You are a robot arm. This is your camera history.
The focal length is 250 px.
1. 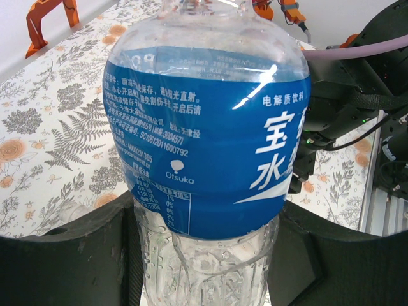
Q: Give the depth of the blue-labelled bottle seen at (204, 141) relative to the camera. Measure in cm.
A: ~6 centimetres
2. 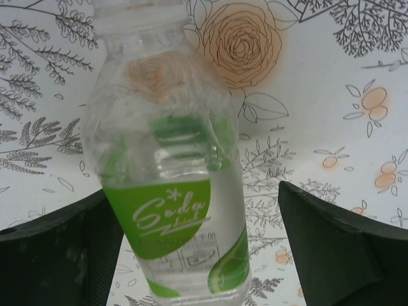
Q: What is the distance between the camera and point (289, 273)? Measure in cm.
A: ~21 centimetres
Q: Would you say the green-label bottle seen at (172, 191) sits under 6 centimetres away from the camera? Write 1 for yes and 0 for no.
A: 0
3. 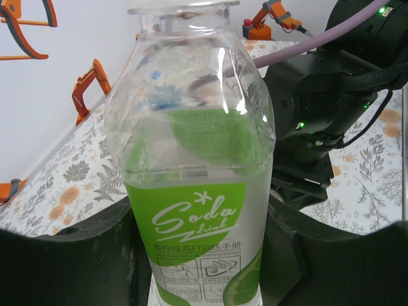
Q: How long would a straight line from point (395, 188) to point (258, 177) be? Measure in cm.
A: ~43 centimetres
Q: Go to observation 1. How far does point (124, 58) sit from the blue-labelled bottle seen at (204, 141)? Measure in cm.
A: ~3 centimetres
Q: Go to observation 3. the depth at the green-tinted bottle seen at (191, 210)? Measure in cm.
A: ~8 centimetres
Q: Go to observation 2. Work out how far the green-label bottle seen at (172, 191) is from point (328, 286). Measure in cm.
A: ~7 centimetres
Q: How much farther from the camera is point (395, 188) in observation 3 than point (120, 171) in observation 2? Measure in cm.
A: 31 centimetres
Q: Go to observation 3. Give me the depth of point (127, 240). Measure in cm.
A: ~9 centimetres
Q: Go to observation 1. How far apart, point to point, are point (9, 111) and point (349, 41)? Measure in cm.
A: ~80 centimetres
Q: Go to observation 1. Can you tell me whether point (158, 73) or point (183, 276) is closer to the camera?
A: Point (158, 73)
